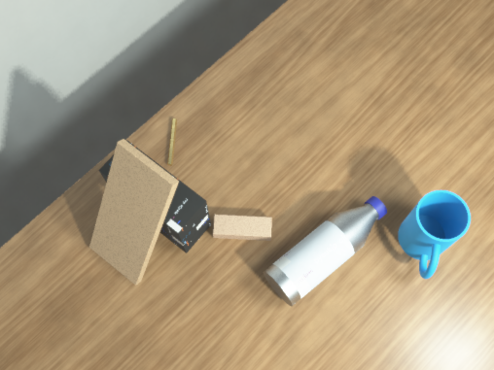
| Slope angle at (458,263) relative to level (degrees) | 0° |
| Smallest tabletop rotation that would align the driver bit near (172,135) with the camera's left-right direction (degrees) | 87° |
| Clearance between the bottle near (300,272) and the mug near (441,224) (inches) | 1.0 in |
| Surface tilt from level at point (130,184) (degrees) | 57° |
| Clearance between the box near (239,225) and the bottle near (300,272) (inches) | 1.3 in |
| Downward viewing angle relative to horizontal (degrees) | 69° |
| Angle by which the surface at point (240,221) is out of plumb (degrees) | 90° |
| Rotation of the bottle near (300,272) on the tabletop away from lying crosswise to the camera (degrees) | 40° |
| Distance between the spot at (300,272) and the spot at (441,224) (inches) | 8.6 in |
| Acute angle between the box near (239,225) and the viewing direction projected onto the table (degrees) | 86° |
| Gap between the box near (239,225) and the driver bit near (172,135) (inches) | 3.9 in |
